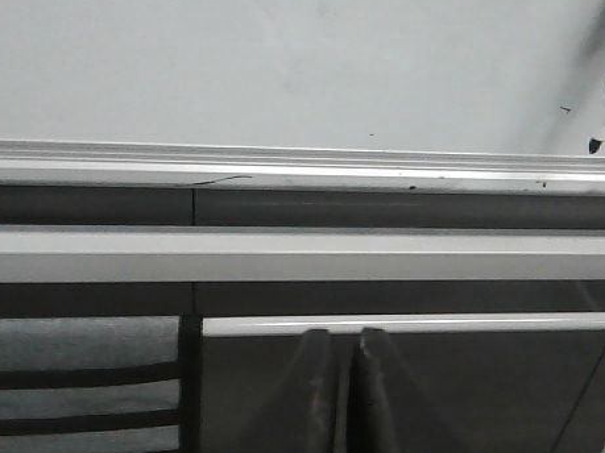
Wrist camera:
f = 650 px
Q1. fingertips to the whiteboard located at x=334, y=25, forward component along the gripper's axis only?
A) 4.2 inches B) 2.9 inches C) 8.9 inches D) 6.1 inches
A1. D

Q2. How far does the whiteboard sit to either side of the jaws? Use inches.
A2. 0.1 inches to the left

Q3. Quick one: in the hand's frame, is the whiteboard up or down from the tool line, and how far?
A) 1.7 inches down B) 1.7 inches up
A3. B

